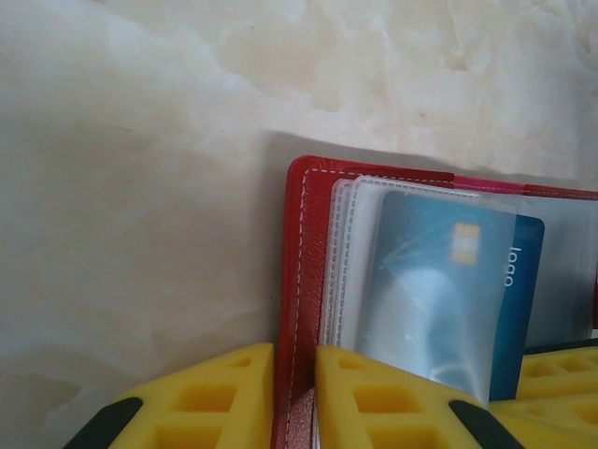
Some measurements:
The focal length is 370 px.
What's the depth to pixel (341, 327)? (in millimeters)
Estimated at 93 millimeters.

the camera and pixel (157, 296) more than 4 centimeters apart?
yes

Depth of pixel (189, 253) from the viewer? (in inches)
Maybe 3 inches.

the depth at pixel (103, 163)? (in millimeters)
The camera is 74 millimeters from pixel (103, 163).

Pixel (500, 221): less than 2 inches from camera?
no

